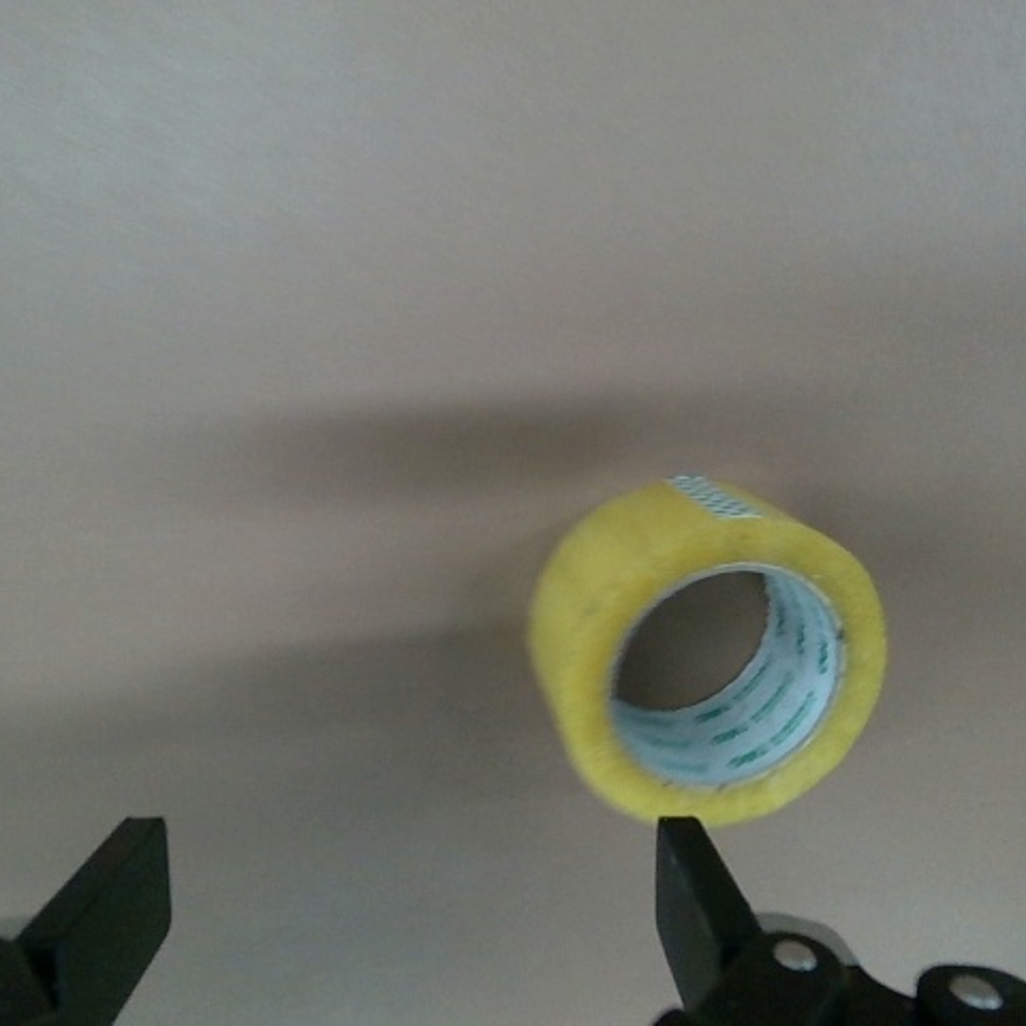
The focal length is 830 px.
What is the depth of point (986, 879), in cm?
36.2
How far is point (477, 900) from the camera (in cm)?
33.4
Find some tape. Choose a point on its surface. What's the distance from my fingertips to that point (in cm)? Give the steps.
Where the fingertips would meet: pixel (414, 835), depth ~ 16.4 cm
Tape: pixel (727, 757), depth ~ 28.1 cm
Ahead = object depth - fingertip depth = 28.1 - 16.4 = 11.7 cm
Right of the fingertips ~ 9.9 cm
Down from the fingertips ~ 1.8 cm
Straight-line distance = sqrt(ahead**2 + right**2 + down**2) = sqrt(11.7**2 + 9.9**2 + 1.8**2) = 15.4 cm
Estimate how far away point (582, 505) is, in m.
0.293
